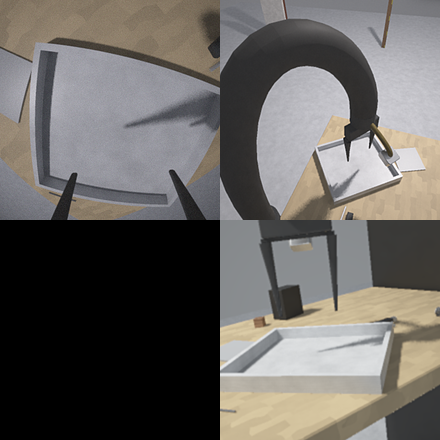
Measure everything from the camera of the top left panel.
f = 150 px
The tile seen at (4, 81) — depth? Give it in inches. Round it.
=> 7 in
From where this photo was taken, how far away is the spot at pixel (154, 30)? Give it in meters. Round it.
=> 0.15 m
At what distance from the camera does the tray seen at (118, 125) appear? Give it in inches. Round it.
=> 7 in
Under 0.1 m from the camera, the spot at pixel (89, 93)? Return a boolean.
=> False
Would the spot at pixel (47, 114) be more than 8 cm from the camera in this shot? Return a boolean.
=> True
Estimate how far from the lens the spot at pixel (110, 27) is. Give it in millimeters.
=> 148 mm
